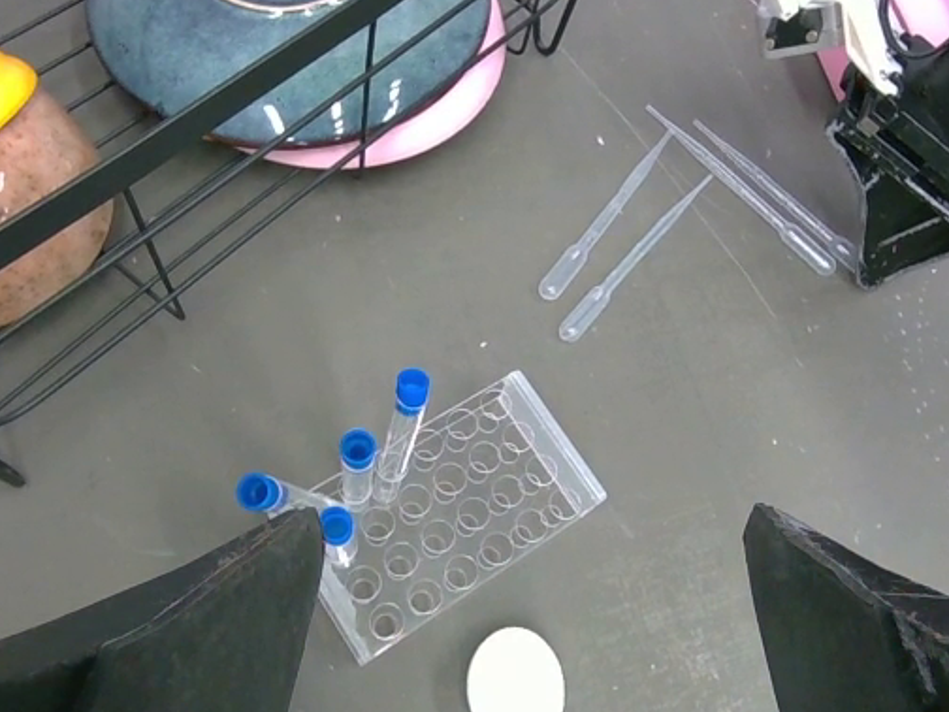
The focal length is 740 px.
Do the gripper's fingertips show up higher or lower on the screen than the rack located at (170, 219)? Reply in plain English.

In the photo, the gripper's fingertips appear lower than the rack located at (170, 219).

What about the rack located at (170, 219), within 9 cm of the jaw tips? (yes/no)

no

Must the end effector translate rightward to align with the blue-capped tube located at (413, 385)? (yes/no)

no

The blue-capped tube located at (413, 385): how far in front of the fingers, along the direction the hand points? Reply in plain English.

In the pointing direction, the distance still to close between the jaws and the blue-capped tube located at (413, 385) is 12.2 cm.

